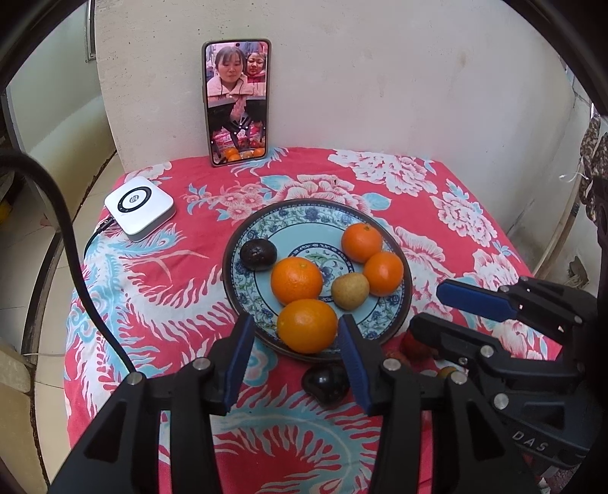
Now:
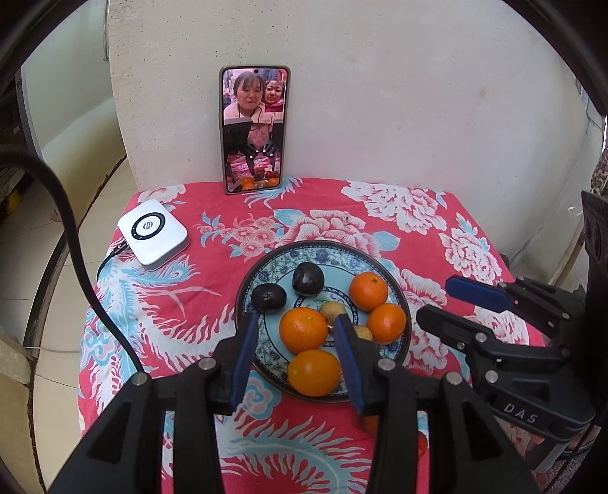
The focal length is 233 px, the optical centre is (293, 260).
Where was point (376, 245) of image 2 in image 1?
[366, 205]
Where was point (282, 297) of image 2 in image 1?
[272, 252]
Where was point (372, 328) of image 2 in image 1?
[369, 276]
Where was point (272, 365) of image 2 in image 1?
[265, 323]
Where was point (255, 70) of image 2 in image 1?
[236, 44]
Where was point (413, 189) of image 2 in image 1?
[400, 157]
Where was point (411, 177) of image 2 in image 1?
[397, 142]
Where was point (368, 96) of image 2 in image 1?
[349, 65]
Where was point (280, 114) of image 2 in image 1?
[262, 84]
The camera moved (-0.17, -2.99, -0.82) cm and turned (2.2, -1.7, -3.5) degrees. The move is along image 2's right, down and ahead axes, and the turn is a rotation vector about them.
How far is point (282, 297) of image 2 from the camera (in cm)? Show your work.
Same point in image 1: (272, 252)
Lens distortion: small
Without the rotation = (272, 252) rotated by (-2.2, 1.7, 3.5) degrees = (279, 260)
Parallax in y = 260 - 297 = -37 px
Pixels from centre = 260 - 260 = 0 px
Depth = (focal length * move down - pixels from centre * move ahead) / parallax = (233 * (-2.99) - 0 * (-0.82)) / (-37) = (-696.67 - 0) / (-37) = -696.67 / (-37) = 18.8 cm
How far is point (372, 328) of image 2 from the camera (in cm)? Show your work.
Same point in image 1: (369, 276)
Lens distortion: too large to triangulate
Estimated depth: about 16.5 cm
